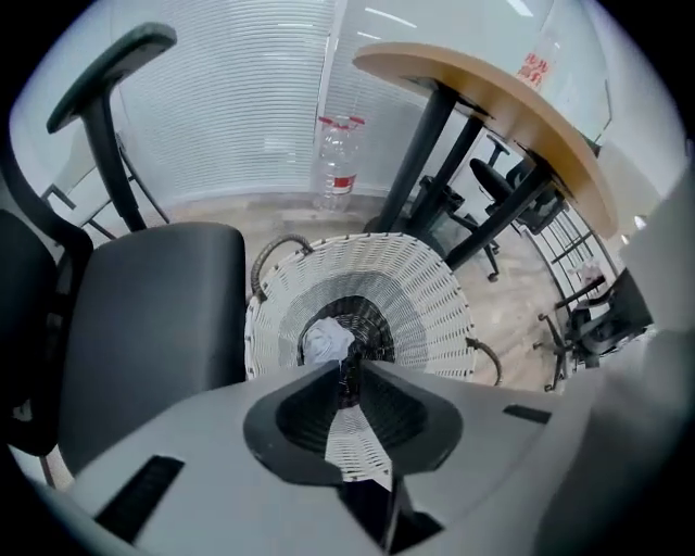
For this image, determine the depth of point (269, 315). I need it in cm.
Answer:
25 centimeters
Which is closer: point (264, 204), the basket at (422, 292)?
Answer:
the basket at (422, 292)
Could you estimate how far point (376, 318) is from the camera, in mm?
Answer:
547 millimeters
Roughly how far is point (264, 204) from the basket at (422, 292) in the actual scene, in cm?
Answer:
99 centimeters
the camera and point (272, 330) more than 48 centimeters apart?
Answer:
nope
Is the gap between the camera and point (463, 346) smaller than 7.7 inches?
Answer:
nope
